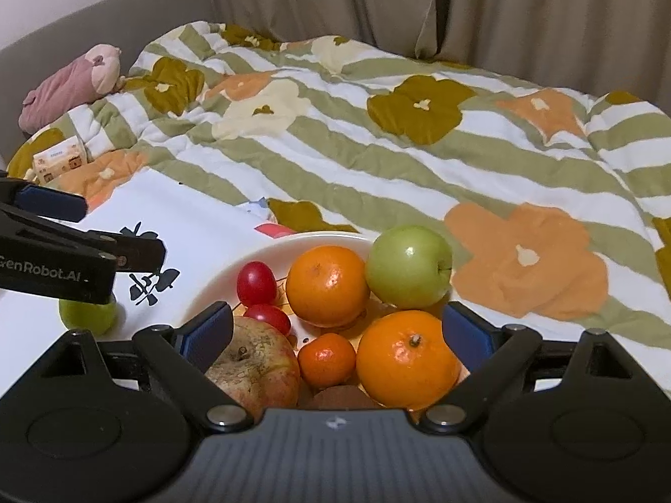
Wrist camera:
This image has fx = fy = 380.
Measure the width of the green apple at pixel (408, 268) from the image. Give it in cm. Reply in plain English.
Around 5.4cm across.
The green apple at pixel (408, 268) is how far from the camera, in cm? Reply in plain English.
The green apple at pixel (408, 268) sits about 21.7cm away.
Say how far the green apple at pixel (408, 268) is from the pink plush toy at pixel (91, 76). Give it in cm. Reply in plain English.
It comes to 113.2cm.
